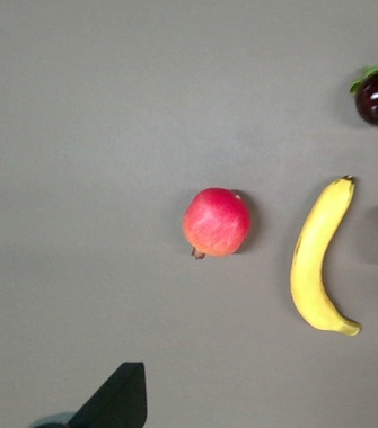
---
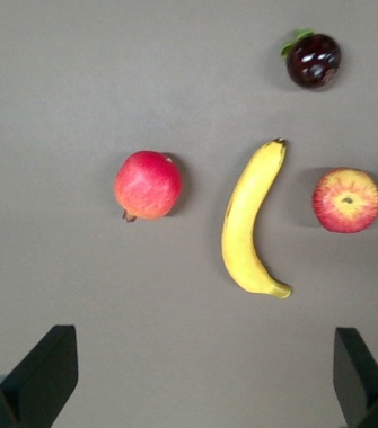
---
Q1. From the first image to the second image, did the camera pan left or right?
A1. Right.

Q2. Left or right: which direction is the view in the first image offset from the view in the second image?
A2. Left.

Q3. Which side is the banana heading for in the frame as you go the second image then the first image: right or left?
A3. Right.

